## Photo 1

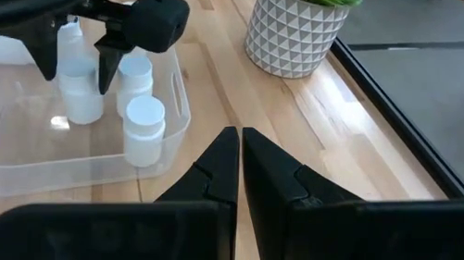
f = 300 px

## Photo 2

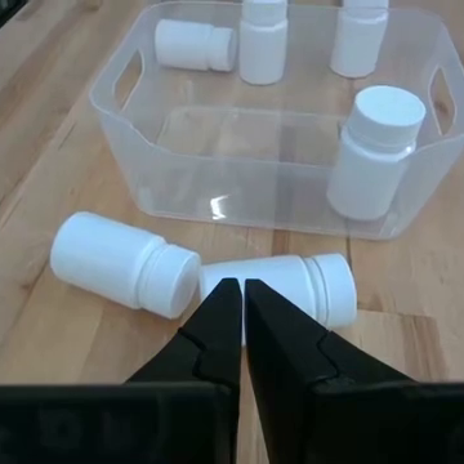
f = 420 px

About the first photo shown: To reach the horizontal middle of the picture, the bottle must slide right.
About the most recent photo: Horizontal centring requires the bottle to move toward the right.
